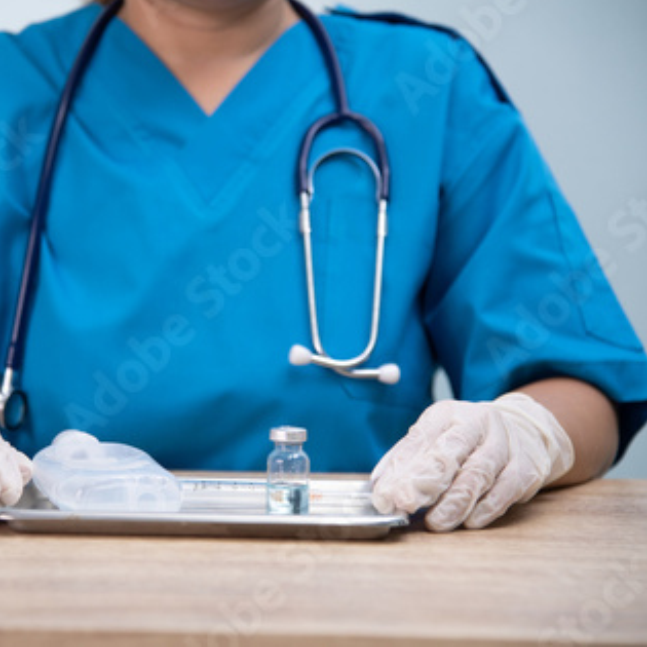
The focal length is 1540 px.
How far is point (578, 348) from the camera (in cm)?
131.4
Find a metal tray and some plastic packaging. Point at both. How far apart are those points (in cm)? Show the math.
Metal tray: at (218, 514), depth ≈ 103.2 cm
Plastic packaging: at (103, 477), depth ≈ 106.6 cm
Gap in the image plane ≈ 8.2 cm
Depth gap = 106.6 - 103.2 = 3.4 cm
Distance = sqrt(gap in the image plane^2 + depth gap^2) = sqrt(8.2^2 + 3.4^2) = 8.9 cm
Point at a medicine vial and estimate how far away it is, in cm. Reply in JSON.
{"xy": [288, 471], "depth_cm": 110.0}
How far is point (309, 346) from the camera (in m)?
1.342
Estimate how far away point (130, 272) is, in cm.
135.7
